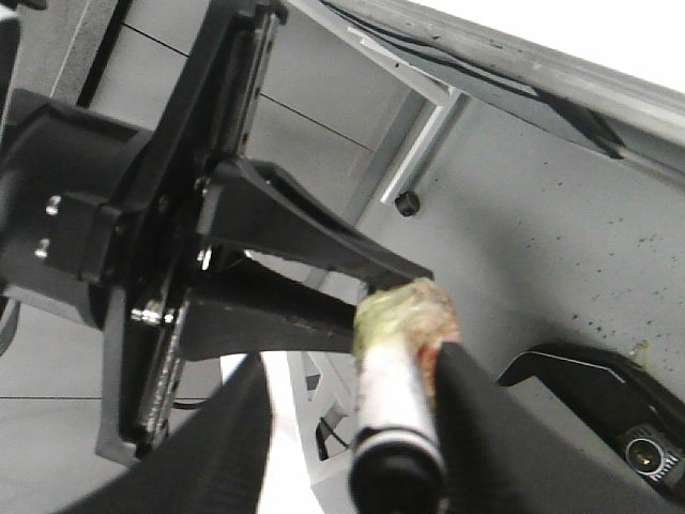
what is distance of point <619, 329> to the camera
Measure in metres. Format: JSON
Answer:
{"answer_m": 0.957}
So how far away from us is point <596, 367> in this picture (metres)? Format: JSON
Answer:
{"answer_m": 0.877}
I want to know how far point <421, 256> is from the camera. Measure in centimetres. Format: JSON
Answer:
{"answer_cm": 130.4}
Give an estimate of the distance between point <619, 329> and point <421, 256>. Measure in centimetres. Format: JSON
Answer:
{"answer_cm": 48.0}
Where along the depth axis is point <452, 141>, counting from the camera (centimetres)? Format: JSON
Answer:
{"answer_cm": 130.8}
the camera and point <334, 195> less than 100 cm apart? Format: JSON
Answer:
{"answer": false}
